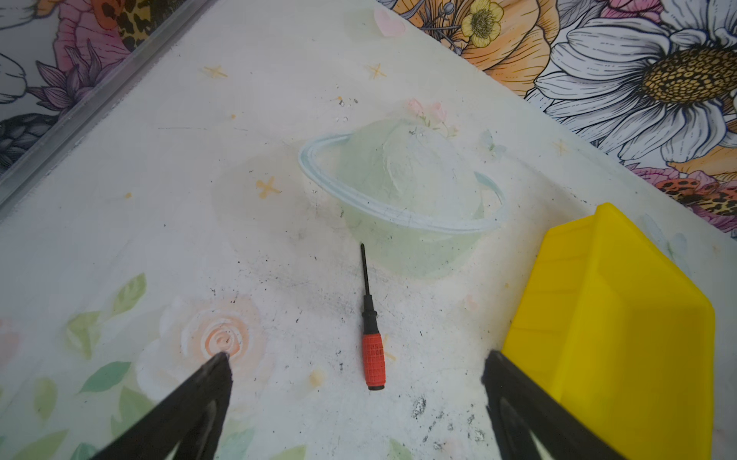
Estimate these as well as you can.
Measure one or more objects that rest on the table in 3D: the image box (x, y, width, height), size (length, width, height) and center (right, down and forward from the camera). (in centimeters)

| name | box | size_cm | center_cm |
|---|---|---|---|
| red screwdriver | [360, 243, 26, 147] | [11.6, 1.6, 1.9] | [0.0, 7.4, 24.6] |

